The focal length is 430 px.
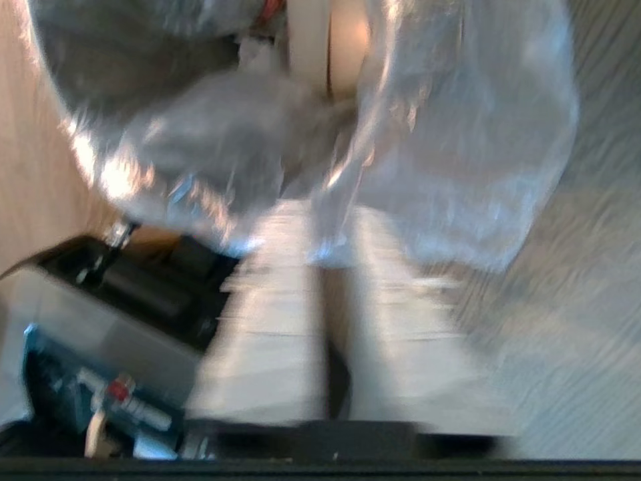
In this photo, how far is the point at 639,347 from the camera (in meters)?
0.49

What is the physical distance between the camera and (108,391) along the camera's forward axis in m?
0.46

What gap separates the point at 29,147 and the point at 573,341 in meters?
0.84

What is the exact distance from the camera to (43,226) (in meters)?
0.77

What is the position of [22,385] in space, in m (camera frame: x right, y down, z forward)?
(-0.400, 0.194, 0.547)

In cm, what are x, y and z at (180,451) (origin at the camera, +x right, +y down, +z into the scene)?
(-17.5, 26.4, 52.4)

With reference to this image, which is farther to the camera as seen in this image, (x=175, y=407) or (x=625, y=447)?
(x=625, y=447)

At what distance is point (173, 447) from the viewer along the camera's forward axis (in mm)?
526

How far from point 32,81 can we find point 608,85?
0.74 meters

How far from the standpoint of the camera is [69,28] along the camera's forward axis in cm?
23.1

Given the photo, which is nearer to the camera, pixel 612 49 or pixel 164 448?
pixel 612 49

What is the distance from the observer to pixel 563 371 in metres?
0.54

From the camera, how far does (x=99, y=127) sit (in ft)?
0.79

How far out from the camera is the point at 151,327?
0.40 m

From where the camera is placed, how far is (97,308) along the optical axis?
0.41 meters

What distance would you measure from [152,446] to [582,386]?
545mm

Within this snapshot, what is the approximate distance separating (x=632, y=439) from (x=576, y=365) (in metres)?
0.12

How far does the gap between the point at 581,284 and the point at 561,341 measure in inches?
3.17

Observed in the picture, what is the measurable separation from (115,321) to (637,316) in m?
0.54

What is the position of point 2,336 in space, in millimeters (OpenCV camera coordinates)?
(-400, 121, 511)
